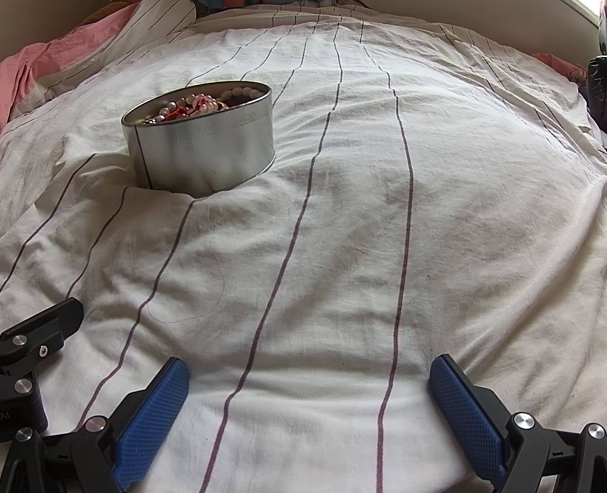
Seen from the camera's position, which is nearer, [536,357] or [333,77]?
[536,357]

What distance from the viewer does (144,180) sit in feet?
0.518

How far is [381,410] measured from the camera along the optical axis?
0.290 ft

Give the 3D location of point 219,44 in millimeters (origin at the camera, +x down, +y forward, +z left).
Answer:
(-419, 488, 170)

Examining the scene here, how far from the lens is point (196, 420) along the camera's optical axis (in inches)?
3.40

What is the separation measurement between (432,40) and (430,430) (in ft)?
2.577

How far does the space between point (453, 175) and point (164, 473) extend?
0.197m

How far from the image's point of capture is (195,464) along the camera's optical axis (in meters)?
0.073

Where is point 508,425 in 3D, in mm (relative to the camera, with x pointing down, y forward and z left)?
(47, 55, -56)

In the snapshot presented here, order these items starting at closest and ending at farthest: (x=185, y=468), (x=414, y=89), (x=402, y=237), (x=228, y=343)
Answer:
(x=185, y=468), (x=228, y=343), (x=402, y=237), (x=414, y=89)

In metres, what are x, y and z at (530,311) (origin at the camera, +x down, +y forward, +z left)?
(0.026, 0.103, -0.103)

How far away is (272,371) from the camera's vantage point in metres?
0.102

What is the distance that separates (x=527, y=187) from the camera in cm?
15.9

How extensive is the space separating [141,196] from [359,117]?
0.166 metres

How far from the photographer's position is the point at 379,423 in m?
0.084

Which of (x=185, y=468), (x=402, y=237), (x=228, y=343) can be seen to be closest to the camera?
(x=185, y=468)

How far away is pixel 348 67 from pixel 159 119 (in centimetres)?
28.8

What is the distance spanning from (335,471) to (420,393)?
0.043 meters

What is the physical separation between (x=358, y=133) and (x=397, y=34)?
56.3 centimetres

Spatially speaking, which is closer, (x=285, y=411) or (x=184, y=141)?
(x=285, y=411)

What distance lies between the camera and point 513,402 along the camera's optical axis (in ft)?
0.259

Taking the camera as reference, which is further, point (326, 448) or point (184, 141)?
point (184, 141)

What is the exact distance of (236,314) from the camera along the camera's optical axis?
0.378 ft
